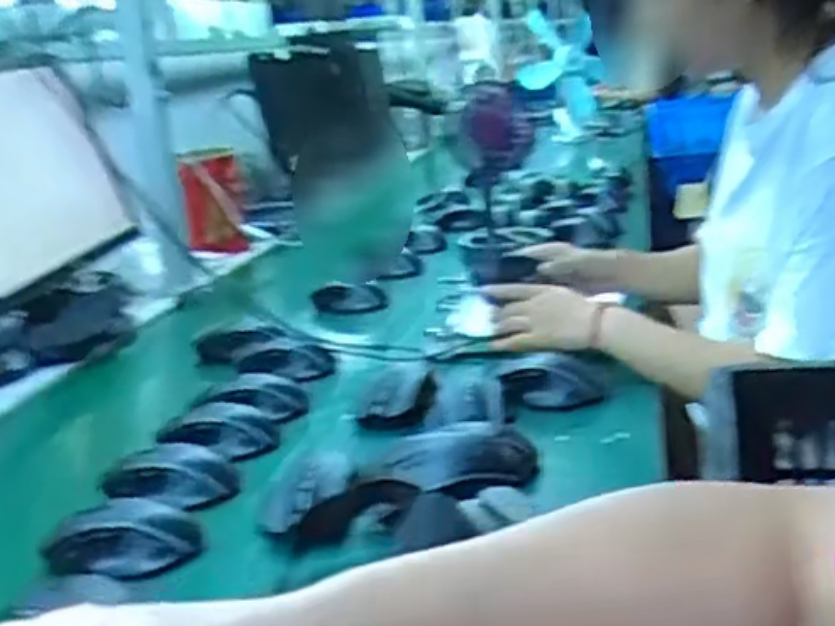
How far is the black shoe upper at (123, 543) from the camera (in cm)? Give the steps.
Edges: (43, 545), (205, 544)
Physical span ≈ 11.7 cm
Span in the image = sqrt((205 - 43)^2 + (545 - 544)^2) = 162 px
Focal length ≈ 1010 px
Distance = focal length * physical span / span in the image = 1010 * 11.7 / 162 = 72.9 cm
